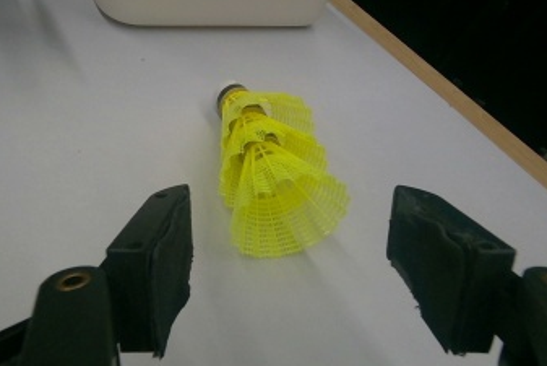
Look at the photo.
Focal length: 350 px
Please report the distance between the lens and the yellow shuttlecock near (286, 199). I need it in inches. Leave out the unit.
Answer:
8.2
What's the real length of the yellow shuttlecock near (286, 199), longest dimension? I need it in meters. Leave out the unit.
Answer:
0.101
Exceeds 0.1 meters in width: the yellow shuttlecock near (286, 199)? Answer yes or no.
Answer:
No
